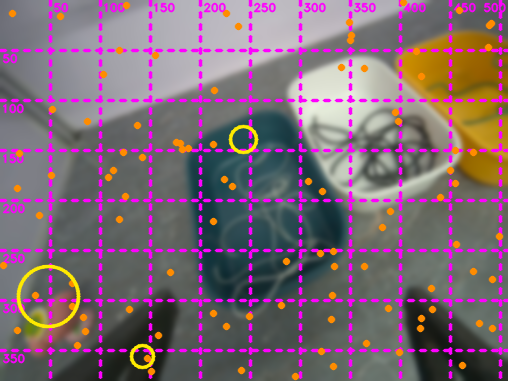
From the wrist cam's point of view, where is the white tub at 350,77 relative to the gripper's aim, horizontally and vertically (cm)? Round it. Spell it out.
Twelve centimetres right, four centimetres up

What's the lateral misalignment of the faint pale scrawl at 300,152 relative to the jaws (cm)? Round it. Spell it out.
Three centimetres right

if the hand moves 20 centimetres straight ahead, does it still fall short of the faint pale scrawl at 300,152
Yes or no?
Yes

